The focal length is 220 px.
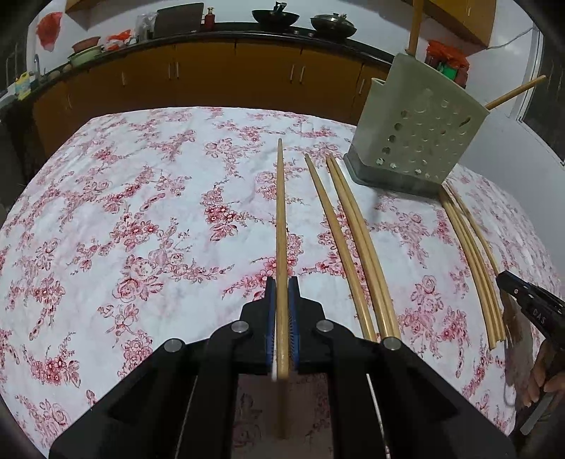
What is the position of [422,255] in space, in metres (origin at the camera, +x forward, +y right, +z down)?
(0.169, 0.128, 0.024)

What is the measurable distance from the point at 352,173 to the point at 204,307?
7.68 inches

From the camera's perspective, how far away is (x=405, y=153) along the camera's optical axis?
189mm

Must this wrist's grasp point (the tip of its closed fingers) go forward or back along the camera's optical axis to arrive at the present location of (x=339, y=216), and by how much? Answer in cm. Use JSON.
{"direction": "forward", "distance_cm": 5.2}

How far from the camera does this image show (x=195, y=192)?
17.3 cm

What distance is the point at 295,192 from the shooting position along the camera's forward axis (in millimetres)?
192

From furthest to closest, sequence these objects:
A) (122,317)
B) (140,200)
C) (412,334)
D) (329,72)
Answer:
(329,72) → (140,200) → (412,334) → (122,317)

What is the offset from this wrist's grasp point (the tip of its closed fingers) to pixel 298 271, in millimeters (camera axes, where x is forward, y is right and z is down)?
(12, 11, -7)

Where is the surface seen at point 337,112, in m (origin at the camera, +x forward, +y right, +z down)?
(1.249, 0.366, -0.768)

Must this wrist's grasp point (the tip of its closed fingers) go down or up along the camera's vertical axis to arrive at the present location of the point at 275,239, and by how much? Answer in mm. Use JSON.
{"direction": "up", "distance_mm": 27}

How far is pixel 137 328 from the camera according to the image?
3.86 inches

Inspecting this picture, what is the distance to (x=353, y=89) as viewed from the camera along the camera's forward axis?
1112 mm

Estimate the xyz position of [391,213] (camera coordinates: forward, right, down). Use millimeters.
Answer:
(198, 110, -16)

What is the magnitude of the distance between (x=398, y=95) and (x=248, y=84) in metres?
1.26

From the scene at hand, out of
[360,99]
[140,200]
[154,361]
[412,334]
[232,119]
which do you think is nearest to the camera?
[154,361]

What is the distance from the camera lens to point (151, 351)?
3.62 inches

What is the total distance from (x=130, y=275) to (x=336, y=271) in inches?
5.58

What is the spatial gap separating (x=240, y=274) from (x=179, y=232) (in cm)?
5.5

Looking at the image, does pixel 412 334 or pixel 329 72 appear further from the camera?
pixel 329 72

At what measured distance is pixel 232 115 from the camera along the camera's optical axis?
0.928 ft

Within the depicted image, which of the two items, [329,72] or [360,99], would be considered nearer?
[329,72]

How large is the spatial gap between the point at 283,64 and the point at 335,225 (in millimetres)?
1270

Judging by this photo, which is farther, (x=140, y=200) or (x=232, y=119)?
(x=232, y=119)

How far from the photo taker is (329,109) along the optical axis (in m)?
1.24

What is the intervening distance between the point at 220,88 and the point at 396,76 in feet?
4.30

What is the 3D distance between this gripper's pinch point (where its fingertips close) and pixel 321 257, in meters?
0.04

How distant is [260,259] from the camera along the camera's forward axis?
14.4cm
